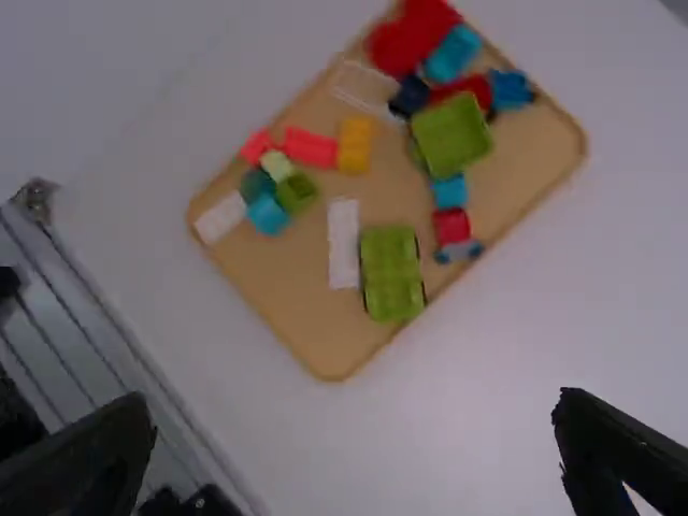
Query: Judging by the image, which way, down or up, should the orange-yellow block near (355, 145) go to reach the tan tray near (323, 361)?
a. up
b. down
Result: b
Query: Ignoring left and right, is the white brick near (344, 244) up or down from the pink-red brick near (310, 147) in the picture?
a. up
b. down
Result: b
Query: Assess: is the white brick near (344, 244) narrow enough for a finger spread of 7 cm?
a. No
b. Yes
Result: b
